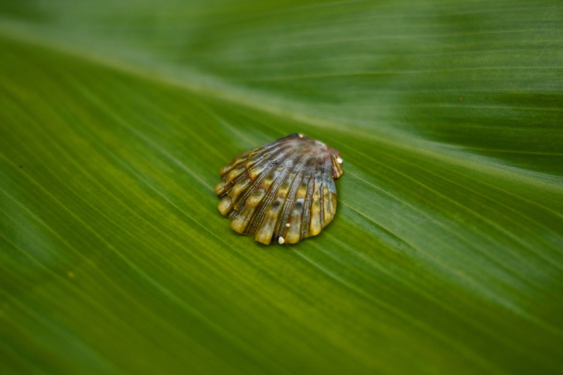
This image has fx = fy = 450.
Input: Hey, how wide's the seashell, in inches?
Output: 1.0 inches
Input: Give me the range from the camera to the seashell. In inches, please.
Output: 3.4 inches
